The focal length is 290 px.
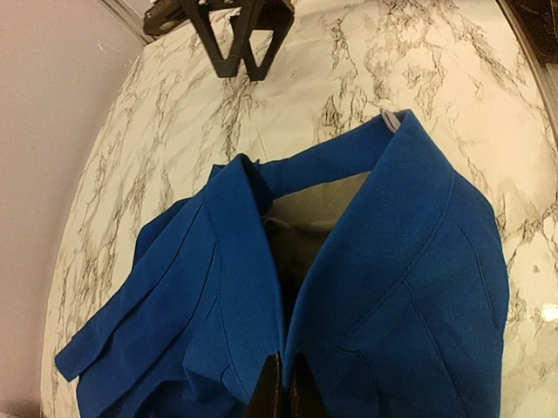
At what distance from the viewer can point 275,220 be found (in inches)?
9.29

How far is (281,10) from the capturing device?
9.19 inches

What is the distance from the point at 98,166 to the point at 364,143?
461 millimetres

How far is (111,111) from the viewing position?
51.6 centimetres

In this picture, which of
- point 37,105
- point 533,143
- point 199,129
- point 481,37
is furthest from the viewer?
point 37,105

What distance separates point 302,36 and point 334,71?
0.313 feet

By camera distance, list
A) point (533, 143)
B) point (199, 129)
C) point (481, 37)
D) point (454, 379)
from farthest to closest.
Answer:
point (199, 129) > point (481, 37) > point (533, 143) > point (454, 379)

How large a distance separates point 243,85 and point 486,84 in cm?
27.8

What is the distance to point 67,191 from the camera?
47.7cm

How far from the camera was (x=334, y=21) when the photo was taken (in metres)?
0.322

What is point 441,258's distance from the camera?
15.8 cm

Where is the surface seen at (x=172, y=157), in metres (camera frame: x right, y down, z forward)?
(-0.145, -0.075, 0.357)

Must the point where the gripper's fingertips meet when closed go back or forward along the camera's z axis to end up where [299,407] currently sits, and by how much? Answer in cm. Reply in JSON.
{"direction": "back", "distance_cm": 3.2}

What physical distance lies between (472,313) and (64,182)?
65.2cm

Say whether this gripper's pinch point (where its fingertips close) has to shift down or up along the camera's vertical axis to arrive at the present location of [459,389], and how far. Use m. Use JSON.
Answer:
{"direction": "down", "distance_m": 0.052}

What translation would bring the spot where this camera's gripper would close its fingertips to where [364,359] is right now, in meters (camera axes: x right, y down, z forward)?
(0.048, 0.035, 0.068)

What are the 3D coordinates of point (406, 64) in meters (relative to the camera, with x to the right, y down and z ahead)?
(0.124, -0.154, 0.255)

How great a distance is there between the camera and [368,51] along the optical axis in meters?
0.281

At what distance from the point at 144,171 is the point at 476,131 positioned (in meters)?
0.397

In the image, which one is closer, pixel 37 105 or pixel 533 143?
pixel 533 143

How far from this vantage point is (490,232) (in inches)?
6.47

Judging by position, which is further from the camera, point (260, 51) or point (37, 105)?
point (37, 105)

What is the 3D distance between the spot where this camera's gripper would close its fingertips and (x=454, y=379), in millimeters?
119

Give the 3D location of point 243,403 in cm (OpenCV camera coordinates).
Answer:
(-3.0, 13.8, 18.4)

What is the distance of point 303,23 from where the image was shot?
0.345 meters

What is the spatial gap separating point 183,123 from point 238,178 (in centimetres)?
22.8

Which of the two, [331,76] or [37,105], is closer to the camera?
[331,76]
